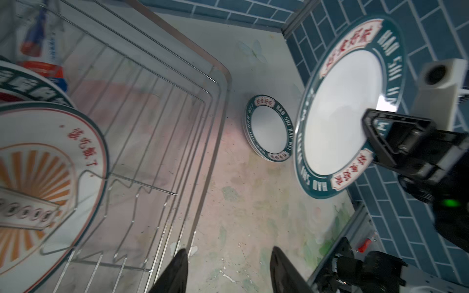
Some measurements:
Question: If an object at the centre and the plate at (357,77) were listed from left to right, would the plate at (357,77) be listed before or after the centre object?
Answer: after

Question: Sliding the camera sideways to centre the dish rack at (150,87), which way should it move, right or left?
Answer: left

